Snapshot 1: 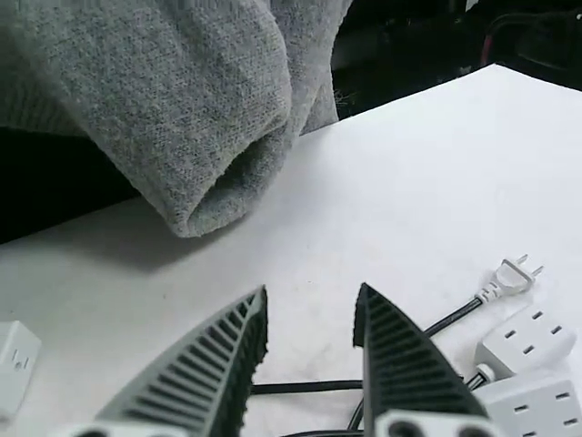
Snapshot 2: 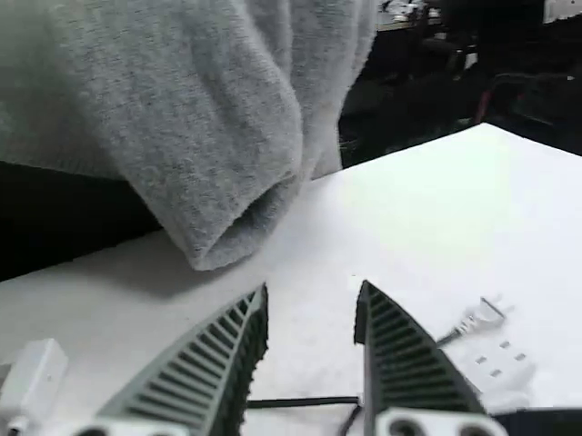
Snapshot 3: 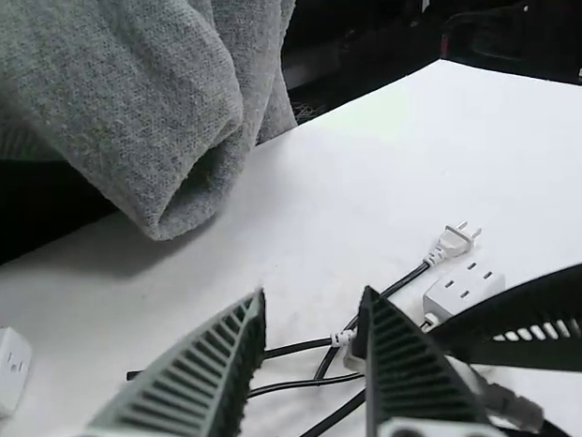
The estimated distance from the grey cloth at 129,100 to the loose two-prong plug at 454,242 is 9.2 inches.
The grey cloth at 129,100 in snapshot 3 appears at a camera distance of 10.9 inches.
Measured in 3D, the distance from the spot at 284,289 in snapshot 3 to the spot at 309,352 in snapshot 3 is 2.0 inches.
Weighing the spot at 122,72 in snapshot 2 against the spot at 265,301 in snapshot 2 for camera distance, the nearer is the spot at 265,301 in snapshot 2.
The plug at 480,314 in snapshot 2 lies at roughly 11.5 inches from the camera.
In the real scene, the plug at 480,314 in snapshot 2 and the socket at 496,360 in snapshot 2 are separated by 1.5 inches, point to point.
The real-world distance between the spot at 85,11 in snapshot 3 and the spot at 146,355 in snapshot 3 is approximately 8.4 inches.
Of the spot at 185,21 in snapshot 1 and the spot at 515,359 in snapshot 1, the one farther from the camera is the spot at 185,21 in snapshot 1.
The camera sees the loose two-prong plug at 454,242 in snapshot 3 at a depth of 11.2 inches.
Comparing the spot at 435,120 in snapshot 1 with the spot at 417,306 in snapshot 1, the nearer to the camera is the spot at 417,306 in snapshot 1.
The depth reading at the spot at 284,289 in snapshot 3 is 11.4 inches.
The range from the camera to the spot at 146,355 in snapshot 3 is 10.4 inches.
